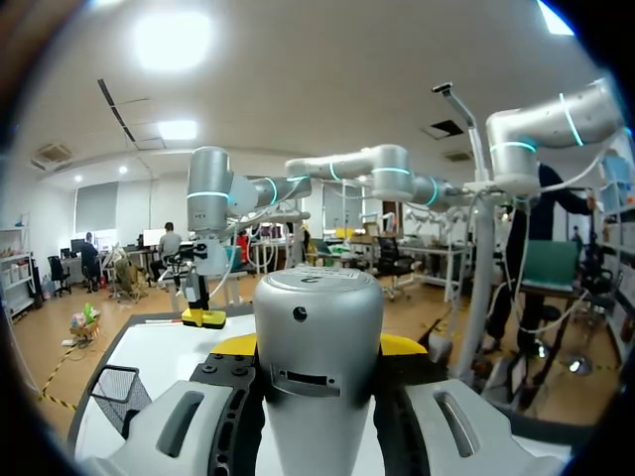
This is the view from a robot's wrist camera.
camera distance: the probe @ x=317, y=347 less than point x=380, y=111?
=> Yes
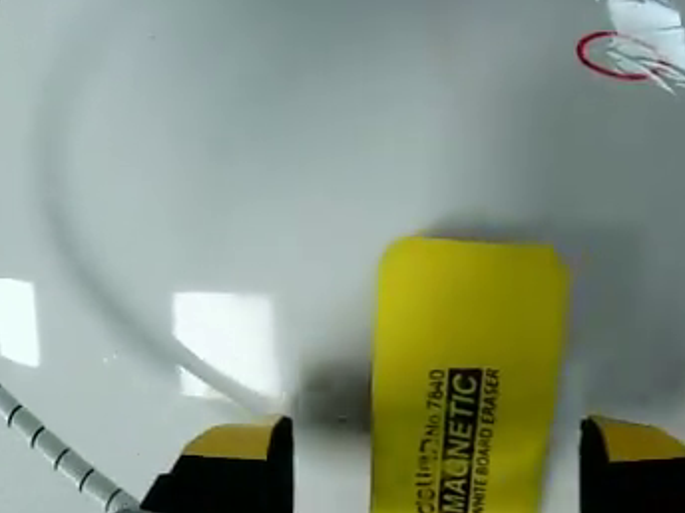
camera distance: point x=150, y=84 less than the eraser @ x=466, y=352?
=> No
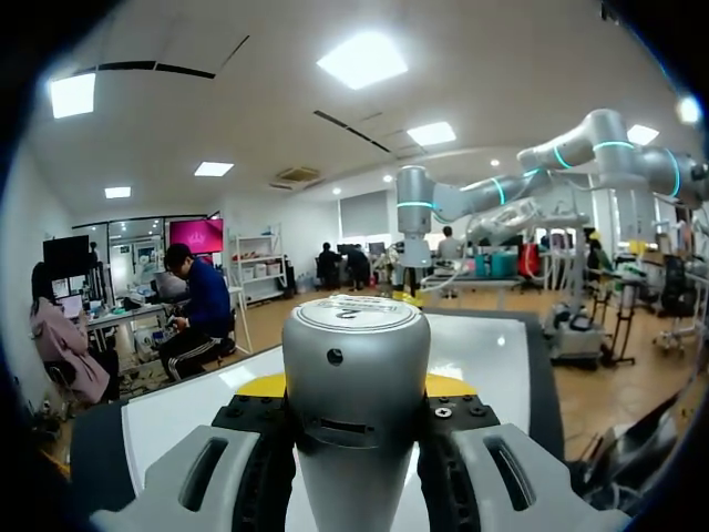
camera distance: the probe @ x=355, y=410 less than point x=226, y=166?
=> Yes
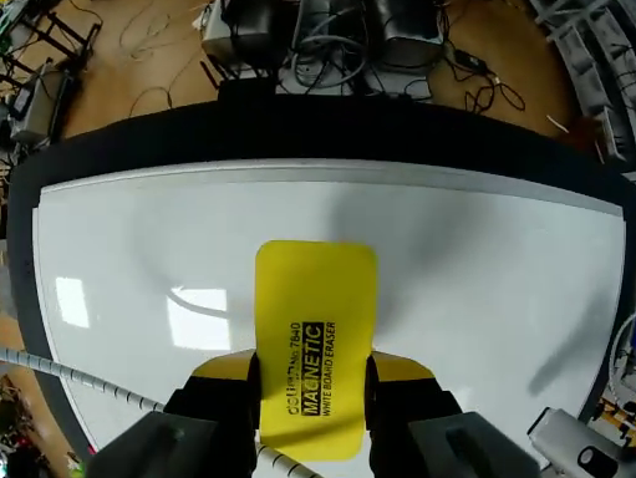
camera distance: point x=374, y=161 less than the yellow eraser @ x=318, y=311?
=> No
